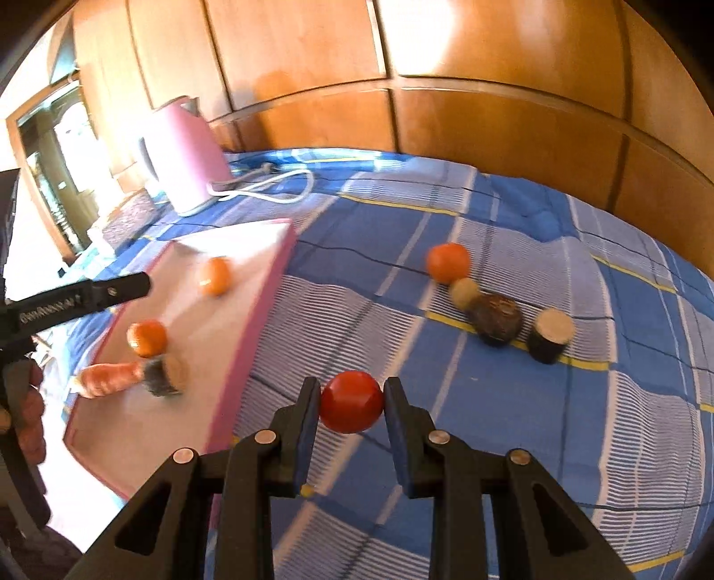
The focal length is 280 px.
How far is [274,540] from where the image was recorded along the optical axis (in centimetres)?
11.1

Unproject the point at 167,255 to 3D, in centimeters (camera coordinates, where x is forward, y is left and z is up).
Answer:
(30.3, 24.6, 7.4)

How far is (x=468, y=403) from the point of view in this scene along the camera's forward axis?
15.8 centimetres

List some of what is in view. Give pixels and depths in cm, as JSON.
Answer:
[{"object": "small pale fruit", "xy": [464, 290], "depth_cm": 20.0}, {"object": "tray", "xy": [263, 311], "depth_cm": 22.0}, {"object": "red tomato", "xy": [351, 401], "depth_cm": 11.0}, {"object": "dark brown fruit", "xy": [496, 317], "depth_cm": 17.6}]

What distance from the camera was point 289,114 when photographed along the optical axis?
1.421ft

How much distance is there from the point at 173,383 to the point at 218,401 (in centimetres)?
6.0

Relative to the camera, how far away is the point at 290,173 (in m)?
0.47

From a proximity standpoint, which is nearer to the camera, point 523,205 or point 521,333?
point 521,333

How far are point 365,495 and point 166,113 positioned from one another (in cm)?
59.0

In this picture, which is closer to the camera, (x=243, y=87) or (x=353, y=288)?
(x=353, y=288)

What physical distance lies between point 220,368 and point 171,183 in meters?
0.43

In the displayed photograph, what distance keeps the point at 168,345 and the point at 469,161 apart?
1.588ft

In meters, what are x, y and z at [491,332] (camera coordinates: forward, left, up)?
(0.175, -0.098, -0.015)

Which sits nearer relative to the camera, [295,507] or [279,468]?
[279,468]

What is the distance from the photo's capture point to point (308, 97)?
15.54 inches

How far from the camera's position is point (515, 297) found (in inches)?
8.23

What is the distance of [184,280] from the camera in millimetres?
287

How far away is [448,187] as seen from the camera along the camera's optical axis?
0.32 m
